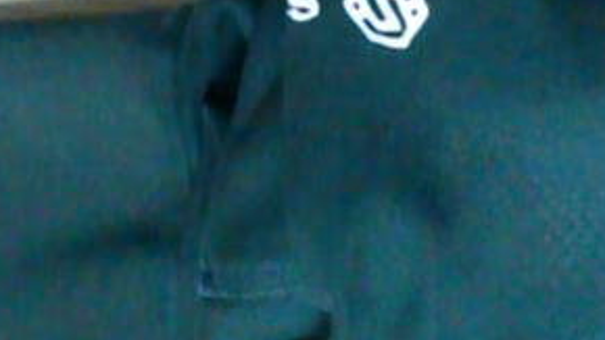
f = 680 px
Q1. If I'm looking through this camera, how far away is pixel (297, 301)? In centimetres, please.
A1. 15.1 cm

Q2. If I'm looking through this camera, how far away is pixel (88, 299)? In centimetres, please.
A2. 19.4 cm

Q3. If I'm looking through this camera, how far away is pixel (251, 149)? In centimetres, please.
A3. 15.2 cm

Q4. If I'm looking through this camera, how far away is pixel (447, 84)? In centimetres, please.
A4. 14.0 cm

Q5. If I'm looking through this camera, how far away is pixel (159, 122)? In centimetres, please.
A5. 17.9 cm

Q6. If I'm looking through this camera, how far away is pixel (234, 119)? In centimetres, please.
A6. 15.8 cm

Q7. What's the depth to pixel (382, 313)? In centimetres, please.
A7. 14.5 cm

